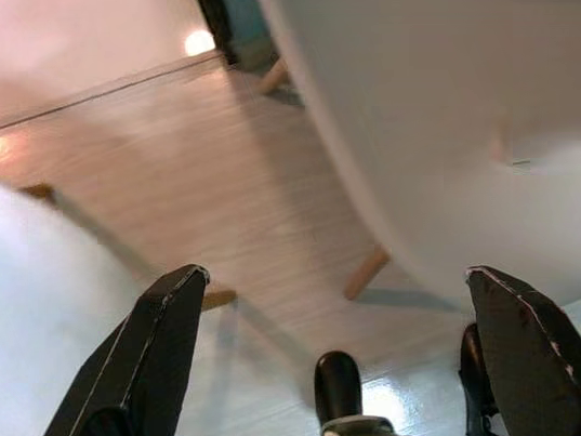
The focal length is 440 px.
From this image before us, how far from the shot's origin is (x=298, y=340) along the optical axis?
2.463 feet

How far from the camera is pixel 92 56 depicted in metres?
0.815

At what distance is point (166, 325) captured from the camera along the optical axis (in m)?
0.083

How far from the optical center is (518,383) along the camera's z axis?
0.271 feet

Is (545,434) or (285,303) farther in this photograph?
(285,303)

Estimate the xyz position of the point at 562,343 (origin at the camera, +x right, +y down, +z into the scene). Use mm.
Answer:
(47, 22, 73)

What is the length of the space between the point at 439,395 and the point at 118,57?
2.661 ft

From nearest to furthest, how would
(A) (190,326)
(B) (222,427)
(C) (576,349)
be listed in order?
1. (C) (576,349)
2. (A) (190,326)
3. (B) (222,427)

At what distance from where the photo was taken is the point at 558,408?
70 millimetres

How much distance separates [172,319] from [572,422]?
7.1 centimetres

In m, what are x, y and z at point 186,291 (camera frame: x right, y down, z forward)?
(-0.022, 0.016, 0.096)

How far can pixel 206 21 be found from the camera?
2.713 feet

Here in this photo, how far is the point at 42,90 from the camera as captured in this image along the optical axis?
0.816 meters

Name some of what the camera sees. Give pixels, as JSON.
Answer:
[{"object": "pale wood floor", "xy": [208, 184]}]

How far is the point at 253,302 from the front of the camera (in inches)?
30.44

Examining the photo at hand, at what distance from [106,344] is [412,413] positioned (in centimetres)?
74.2

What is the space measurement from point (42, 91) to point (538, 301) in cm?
91.7

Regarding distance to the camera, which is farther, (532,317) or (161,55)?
(161,55)
